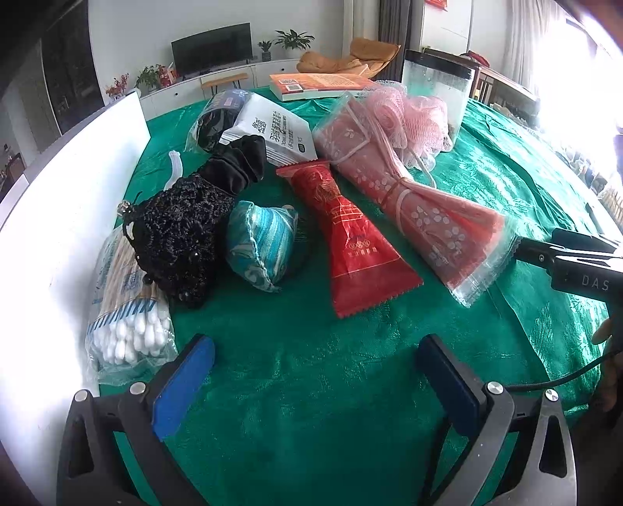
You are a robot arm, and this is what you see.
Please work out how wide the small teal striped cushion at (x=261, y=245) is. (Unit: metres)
0.033 metres
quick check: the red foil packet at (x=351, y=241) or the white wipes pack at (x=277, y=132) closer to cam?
the red foil packet
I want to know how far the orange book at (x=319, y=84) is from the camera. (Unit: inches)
13.7 inches
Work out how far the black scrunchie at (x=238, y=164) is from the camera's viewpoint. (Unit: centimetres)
13.4 centimetres
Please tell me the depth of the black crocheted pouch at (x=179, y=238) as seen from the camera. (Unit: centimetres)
8.8 centimetres
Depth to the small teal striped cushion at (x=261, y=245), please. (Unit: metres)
0.108 metres
